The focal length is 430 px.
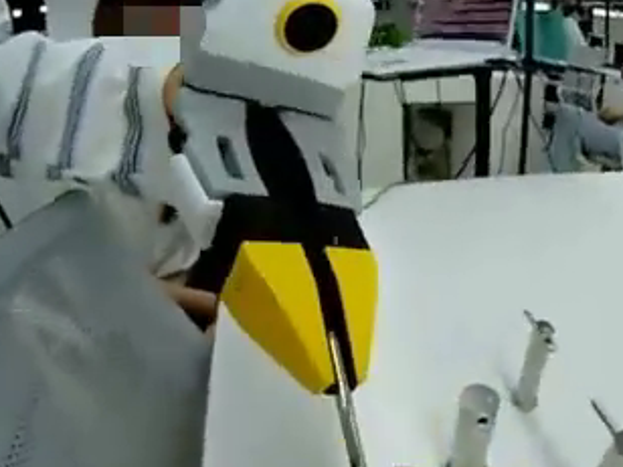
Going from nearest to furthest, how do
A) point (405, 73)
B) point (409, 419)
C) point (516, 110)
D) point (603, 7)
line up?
point (409, 419) → point (405, 73) → point (516, 110) → point (603, 7)

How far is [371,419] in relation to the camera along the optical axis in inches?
9.67

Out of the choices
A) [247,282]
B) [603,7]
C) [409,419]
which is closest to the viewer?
[247,282]

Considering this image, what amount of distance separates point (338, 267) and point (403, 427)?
15.0 centimetres

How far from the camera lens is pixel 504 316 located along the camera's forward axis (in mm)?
317

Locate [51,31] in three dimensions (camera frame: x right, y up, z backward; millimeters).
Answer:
(-2570, 2073, -3319)

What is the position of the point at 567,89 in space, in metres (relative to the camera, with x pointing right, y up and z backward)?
(1.554, 0.939, -2.205)

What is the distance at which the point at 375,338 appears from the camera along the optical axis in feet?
1.03

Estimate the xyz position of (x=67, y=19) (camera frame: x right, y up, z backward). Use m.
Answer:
(-2.406, 2.182, -3.340)

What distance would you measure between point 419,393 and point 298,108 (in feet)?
0.63

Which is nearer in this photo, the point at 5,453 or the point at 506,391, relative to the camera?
the point at 5,453

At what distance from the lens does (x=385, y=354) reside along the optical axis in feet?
0.98

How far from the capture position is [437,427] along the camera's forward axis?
9.12 inches

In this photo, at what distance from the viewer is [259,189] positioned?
14.8 centimetres

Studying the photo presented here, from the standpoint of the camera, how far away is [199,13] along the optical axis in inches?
6.42

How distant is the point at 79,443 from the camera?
7.55 inches

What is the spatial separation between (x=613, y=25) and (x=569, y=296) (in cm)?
576.4

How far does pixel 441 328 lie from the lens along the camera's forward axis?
315mm

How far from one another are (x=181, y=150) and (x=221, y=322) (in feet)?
0.74

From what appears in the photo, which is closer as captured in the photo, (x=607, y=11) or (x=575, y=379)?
(x=575, y=379)

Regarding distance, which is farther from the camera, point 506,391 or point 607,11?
point 607,11

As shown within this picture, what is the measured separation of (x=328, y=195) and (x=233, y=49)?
0.233 ft

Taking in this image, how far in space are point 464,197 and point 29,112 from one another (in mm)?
499
